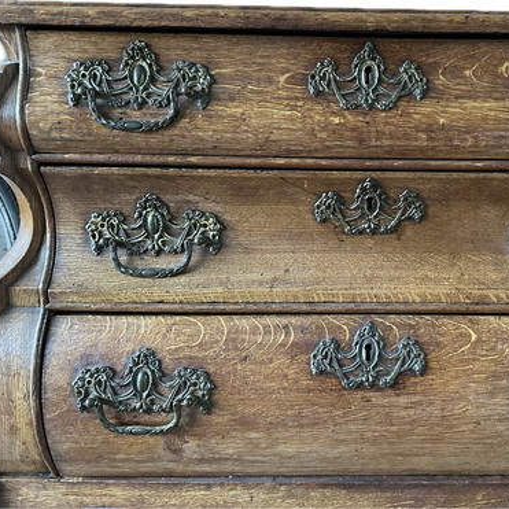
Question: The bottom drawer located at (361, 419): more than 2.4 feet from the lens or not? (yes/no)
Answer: yes

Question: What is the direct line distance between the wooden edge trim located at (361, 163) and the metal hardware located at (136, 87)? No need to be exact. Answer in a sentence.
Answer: That's roughly 1 foot.

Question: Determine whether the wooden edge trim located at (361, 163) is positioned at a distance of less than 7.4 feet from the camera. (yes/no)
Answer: yes

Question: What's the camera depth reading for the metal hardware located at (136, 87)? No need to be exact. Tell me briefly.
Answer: Roughly 4 feet from the viewpoint.

